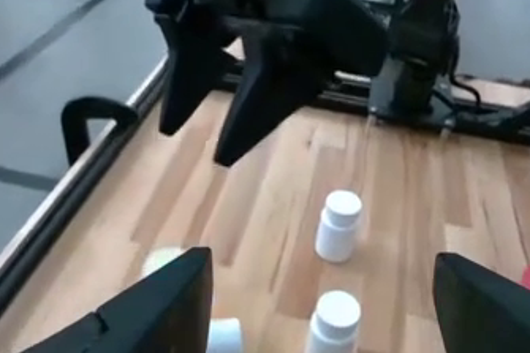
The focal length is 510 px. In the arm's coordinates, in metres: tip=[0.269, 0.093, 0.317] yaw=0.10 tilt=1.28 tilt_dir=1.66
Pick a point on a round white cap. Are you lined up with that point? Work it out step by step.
Round white cap: pixel (339, 312)
Going straight down, the gripper lands: below the image
Error right in the image ≈ 0.045 m
Error up in the image ≈ 0.194 m
Image right, in the arm's axes = (cos(yaw), sin(yaw)) = (cos(0.10), sin(0.10)) = (0.995, 0.100)
Image up, in the arm's axes = (-sin(yaw), cos(yaw)) = (-0.100, 0.995)
Move = error right * image right + error up * image up = 0.045 * (0.995, 0.100) + 0.194 * (-0.100, 0.995) = (0.025, 0.198) m
Target = tip + move = (0.269, 0.093) + (0.025, 0.198) = (0.294, 0.291) m
Length of the move = sqrt(0.025^2 + 0.198^2) = 0.200 m
Lined up (within 0.02 m)? 0.200 >= 0.02, so no
